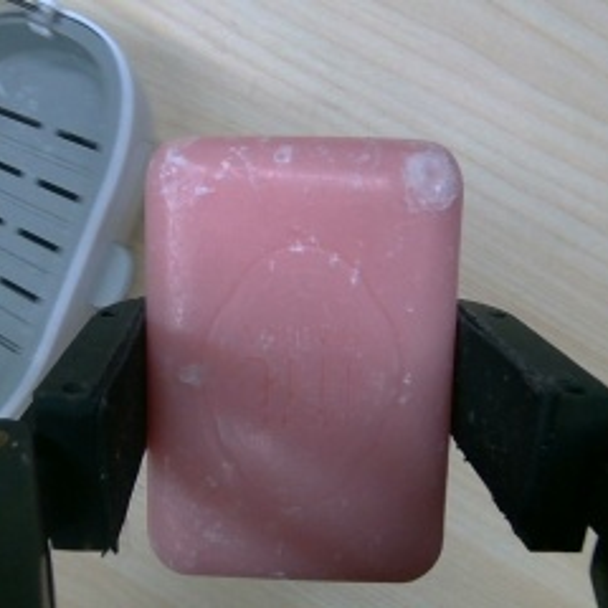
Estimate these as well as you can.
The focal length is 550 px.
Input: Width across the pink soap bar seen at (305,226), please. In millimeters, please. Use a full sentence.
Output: The true width of the pink soap bar seen at (305,226) is 49 mm.
